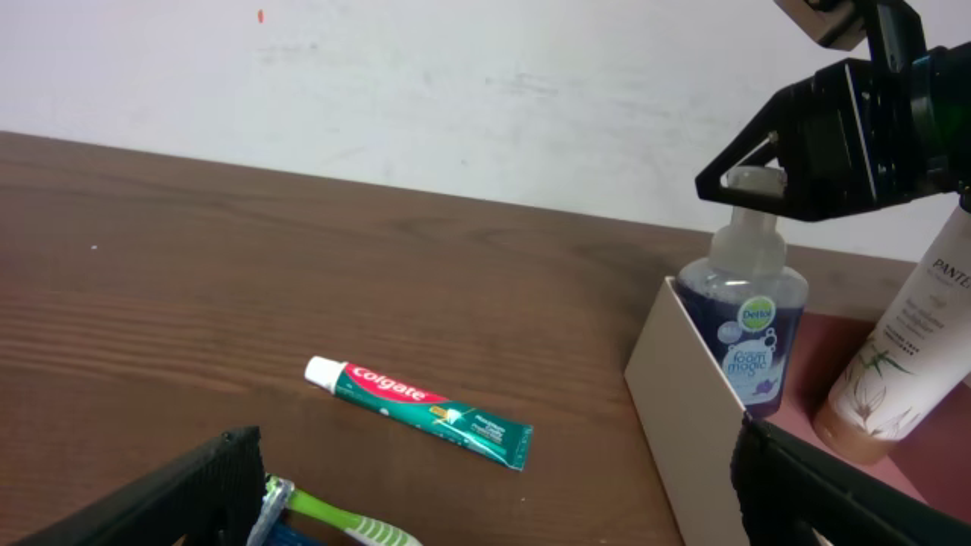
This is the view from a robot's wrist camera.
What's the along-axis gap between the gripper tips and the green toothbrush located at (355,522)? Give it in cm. ~9.0 cm
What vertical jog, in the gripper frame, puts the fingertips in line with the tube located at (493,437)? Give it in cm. 14.7 cm down
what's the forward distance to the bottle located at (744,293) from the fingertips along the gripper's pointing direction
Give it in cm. ~18.6 cm
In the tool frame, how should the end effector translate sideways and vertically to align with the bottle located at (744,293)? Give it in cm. 15.2 cm to the right; 6.6 cm down
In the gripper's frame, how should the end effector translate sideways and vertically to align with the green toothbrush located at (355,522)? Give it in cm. 6.4 cm to the left; 14.1 cm down
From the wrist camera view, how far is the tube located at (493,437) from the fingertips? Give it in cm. ~21.1 cm
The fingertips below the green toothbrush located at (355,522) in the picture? no
